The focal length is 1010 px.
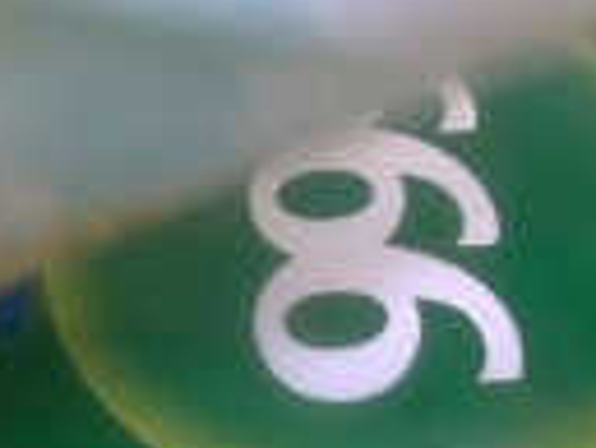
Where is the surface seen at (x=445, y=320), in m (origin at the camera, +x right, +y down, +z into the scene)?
(0.010, 0.007, 0.070)

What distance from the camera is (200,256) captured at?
73mm

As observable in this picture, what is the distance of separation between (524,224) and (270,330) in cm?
2.1

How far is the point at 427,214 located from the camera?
7.5 centimetres

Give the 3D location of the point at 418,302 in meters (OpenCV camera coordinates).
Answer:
(0.008, 0.006, 0.071)

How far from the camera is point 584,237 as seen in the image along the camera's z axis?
7.4 centimetres

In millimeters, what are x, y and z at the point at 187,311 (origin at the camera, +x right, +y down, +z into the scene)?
(-8, 6, 70)

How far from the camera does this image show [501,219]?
7.5 cm

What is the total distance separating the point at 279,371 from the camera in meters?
0.07

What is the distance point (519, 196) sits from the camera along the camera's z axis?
0.08 meters

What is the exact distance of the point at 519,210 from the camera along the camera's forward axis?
75mm

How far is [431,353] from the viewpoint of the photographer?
0.225 feet

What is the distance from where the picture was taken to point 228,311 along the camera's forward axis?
70 millimetres

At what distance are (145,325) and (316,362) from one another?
0.01 m
